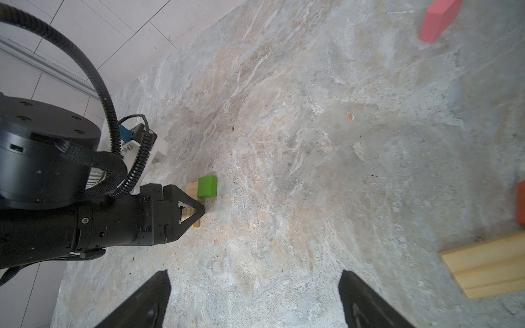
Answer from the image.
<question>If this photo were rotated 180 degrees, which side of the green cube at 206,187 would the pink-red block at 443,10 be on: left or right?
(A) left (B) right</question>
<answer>A</answer>
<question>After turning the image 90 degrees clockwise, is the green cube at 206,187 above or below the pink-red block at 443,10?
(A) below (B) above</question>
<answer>B</answer>
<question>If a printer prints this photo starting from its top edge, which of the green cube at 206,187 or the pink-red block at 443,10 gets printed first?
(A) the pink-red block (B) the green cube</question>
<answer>A</answer>
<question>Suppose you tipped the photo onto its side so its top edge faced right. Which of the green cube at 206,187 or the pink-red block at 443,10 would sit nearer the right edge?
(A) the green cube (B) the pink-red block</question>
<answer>B</answer>
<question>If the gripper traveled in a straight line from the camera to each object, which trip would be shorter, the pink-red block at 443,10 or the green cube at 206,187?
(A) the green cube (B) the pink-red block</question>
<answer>B</answer>
